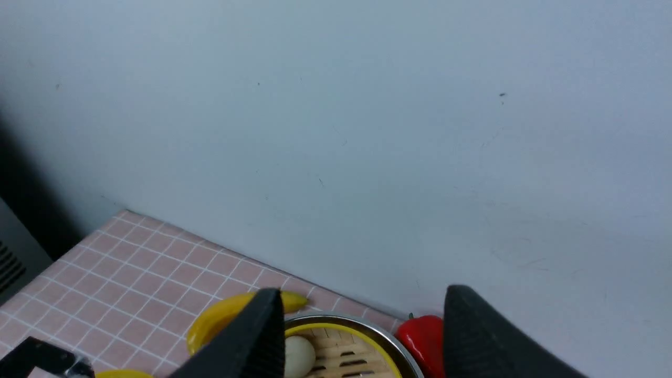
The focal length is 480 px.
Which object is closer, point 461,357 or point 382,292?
point 461,357

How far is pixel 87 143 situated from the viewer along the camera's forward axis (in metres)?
0.821

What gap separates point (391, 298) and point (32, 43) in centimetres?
63.1

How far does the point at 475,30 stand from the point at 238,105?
11.61 inches

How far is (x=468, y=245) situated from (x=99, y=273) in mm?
631

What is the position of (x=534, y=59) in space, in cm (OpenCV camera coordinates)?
(14.0, -10.3, 35.7)

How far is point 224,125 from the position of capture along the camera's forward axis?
0.593 metres

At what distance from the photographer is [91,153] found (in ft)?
2.762

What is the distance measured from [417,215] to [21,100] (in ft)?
2.418

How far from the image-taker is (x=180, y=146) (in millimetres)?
679

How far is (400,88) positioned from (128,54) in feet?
1.195

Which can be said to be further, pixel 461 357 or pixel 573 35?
pixel 573 35

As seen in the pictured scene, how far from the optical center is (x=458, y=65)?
388 millimetres

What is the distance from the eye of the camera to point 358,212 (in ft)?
1.911

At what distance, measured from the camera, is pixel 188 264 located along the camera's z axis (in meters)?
0.813

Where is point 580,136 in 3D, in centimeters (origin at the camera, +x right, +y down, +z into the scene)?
(18.6, -4.9, 37.9)

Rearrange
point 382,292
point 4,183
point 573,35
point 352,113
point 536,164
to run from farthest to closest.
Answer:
point 4,183, point 382,292, point 352,113, point 536,164, point 573,35

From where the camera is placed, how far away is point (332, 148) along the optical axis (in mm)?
526

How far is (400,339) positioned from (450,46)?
1.253 ft

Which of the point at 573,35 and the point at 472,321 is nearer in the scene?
the point at 472,321

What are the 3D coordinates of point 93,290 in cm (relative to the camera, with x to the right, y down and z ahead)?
(-41.7, 15.4, 79.1)

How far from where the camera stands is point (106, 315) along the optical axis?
75.2cm

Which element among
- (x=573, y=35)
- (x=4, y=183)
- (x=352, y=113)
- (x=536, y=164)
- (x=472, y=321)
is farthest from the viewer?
(x=4, y=183)
